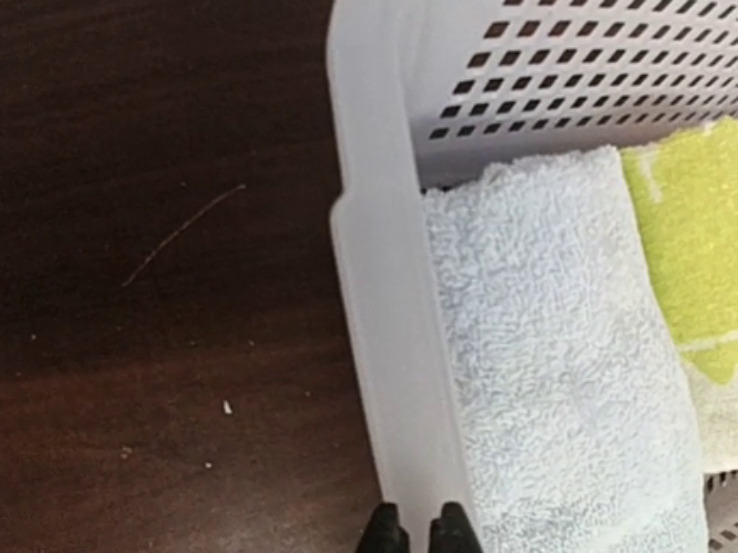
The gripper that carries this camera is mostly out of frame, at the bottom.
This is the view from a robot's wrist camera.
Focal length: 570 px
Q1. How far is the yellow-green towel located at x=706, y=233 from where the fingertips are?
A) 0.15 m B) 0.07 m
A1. A)

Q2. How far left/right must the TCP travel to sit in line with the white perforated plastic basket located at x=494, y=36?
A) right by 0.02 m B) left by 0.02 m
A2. A)

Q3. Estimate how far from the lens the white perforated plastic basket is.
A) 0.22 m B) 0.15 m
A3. B)

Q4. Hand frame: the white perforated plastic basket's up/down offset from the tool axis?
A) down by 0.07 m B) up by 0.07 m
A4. B)

